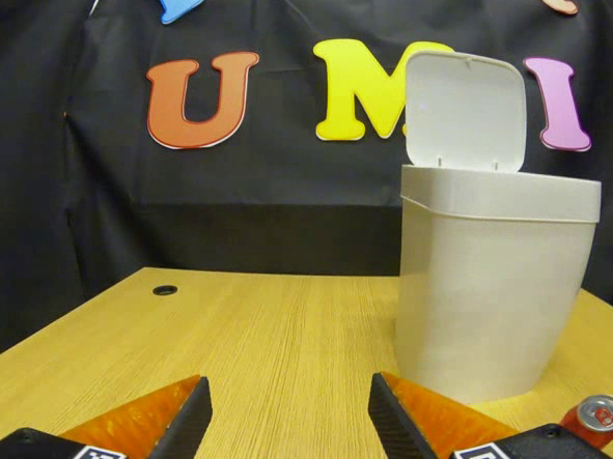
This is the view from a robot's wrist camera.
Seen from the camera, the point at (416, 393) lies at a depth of 0.12 m.
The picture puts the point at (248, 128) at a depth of 0.71 m.
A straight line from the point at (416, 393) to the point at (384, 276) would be 0.64 m long.
